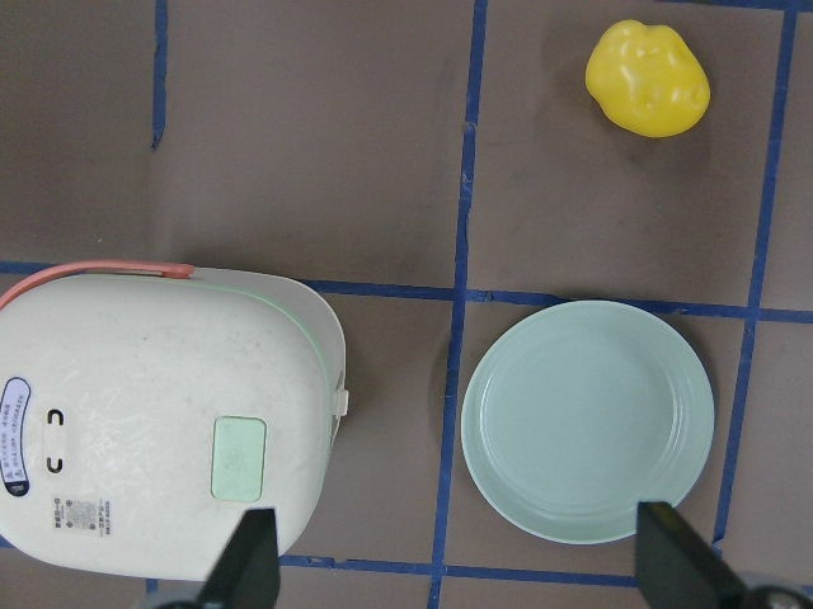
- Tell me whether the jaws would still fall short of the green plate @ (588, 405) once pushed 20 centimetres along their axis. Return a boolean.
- true
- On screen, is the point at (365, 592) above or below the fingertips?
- below
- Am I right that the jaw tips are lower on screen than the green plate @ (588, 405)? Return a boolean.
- true
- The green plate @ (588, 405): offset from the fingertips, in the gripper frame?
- 5.3 inches right, 2.4 inches down, 12.7 inches forward
